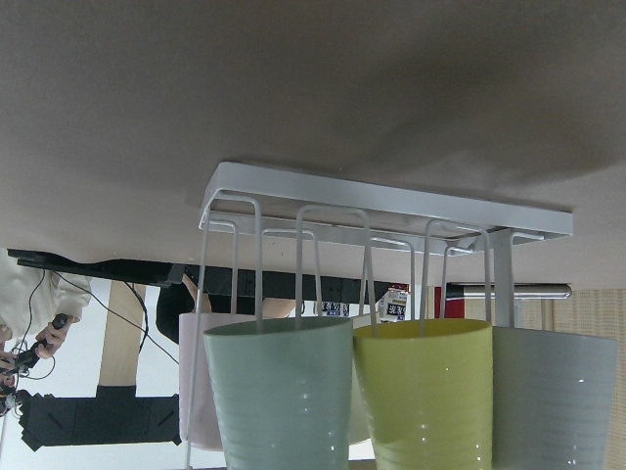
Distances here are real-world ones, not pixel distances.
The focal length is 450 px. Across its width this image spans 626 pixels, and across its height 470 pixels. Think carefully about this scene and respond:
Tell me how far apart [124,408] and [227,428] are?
118.7cm

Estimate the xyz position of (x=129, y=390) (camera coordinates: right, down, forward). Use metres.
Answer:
(-0.503, 0.417, 1.244)

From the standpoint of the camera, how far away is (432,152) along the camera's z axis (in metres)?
0.201

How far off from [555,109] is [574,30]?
0.046 meters

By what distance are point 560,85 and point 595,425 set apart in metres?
0.172

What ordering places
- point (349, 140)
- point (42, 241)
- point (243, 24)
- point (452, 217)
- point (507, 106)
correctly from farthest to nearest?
point (42, 241)
point (452, 217)
point (349, 140)
point (507, 106)
point (243, 24)

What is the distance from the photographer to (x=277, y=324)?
0.258 m

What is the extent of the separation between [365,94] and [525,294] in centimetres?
71.7

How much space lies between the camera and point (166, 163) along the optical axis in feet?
0.778

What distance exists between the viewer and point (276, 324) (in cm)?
25.8

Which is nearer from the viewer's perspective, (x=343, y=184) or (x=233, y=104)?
(x=233, y=104)

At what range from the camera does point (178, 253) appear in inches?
24.23

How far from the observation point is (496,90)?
146 millimetres

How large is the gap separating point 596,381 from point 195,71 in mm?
227

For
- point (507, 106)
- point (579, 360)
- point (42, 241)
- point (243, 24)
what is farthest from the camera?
point (42, 241)

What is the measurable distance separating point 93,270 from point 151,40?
69.6 cm

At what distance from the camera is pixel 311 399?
0.657 feet

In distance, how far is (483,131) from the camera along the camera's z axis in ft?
0.582

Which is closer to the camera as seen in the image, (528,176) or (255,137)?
(255,137)

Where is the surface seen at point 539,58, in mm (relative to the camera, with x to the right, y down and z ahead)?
(63, -50, 127)

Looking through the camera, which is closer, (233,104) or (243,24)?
(243,24)

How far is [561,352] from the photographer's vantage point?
0.721 ft

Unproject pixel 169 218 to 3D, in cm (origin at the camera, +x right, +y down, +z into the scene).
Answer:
(-12.2, -1.6, 38.8)
